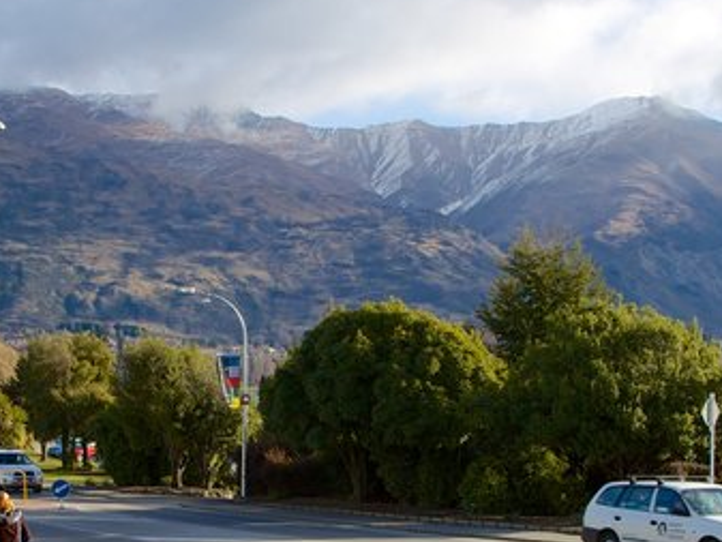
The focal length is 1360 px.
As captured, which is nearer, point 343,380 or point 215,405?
point 343,380

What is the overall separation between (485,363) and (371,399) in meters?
3.87

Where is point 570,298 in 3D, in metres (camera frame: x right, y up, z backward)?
(7.69, -1.06, -49.84)

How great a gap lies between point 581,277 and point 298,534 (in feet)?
62.9

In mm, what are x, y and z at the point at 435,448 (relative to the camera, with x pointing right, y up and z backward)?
(2379, -5662, -42925)

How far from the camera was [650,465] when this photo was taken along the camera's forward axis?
37.0 metres

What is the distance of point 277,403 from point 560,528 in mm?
14434

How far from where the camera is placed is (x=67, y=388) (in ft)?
248

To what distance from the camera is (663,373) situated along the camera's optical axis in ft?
118

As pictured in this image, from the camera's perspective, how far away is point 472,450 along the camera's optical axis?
1689 inches

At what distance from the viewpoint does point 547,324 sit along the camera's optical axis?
156 feet

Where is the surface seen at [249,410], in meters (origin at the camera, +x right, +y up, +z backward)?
(-4.49, -5.66, -54.81)

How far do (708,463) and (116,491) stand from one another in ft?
104

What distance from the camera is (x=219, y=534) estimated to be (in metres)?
35.7

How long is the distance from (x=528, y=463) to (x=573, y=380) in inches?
112

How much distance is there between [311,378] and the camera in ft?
150

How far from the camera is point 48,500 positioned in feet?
173

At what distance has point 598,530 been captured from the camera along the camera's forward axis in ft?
84.4

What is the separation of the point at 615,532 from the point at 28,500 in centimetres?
3303
